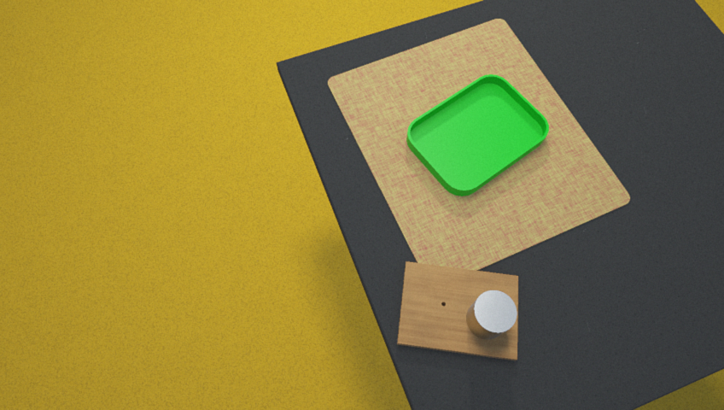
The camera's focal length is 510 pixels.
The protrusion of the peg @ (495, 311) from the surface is 5.6 centimetres.
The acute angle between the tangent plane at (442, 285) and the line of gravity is 90°.
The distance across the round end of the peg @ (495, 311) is 5.4 centimetres.
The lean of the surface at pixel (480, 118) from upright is 90°.
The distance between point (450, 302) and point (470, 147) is 25.5 centimetres.
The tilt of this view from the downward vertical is 24°.
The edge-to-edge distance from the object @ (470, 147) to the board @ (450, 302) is 11.8 centimetres.
